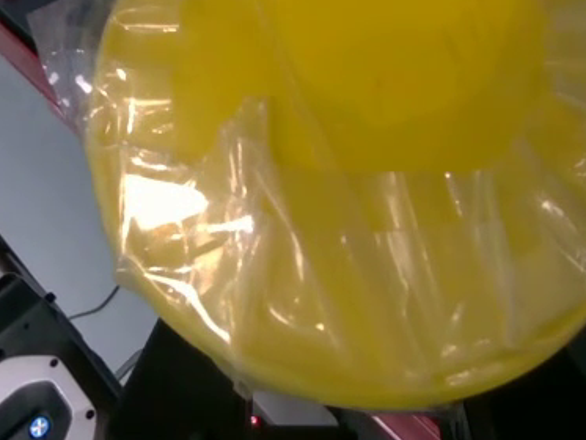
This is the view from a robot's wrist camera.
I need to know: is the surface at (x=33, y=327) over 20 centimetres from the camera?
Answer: Yes.
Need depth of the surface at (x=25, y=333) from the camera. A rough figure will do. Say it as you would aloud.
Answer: Fifty centimetres.
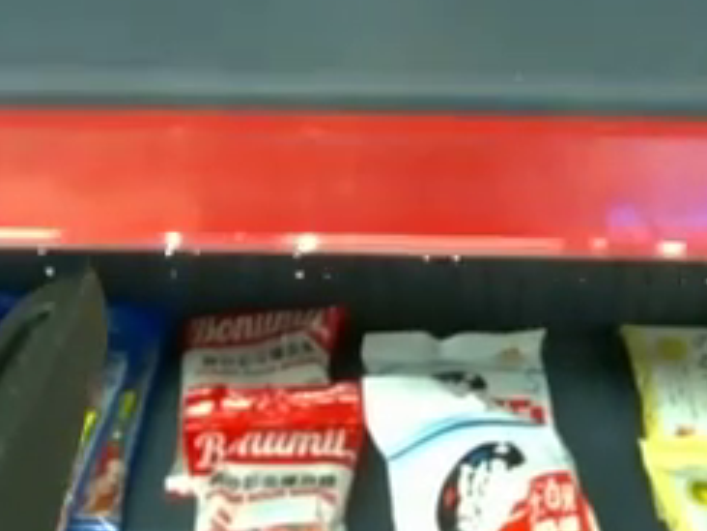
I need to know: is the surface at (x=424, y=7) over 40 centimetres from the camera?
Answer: No.
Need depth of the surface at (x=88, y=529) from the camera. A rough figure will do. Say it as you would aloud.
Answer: Fifty-eight centimetres.
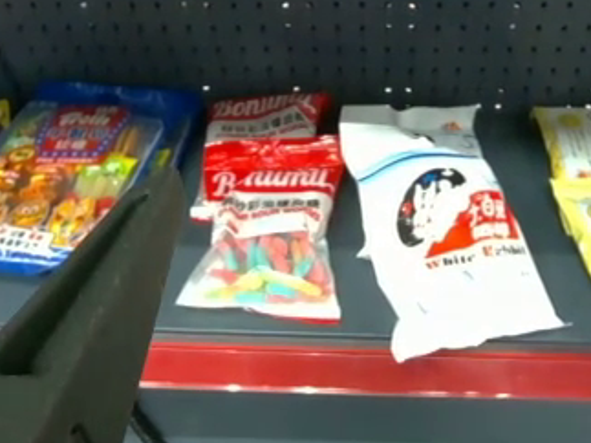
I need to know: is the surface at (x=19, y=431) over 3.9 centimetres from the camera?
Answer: Yes.
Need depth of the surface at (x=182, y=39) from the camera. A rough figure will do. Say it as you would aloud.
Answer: Fifty-eight centimetres.
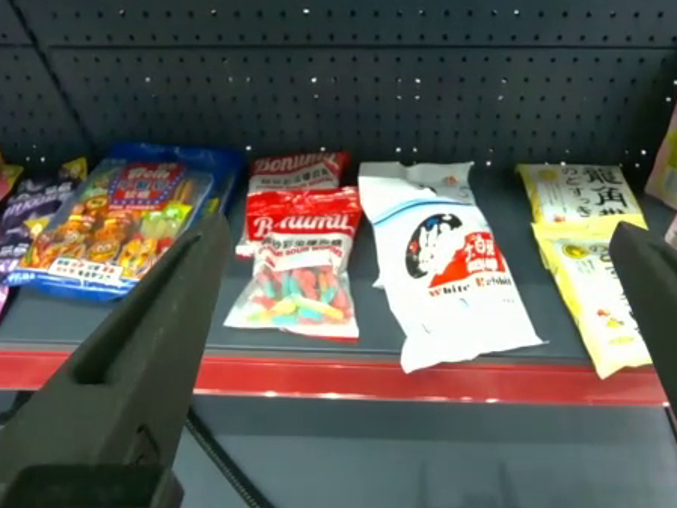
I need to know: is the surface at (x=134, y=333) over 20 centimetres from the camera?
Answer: No.
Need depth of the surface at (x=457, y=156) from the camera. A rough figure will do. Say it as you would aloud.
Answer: Fifty-eight centimetres.
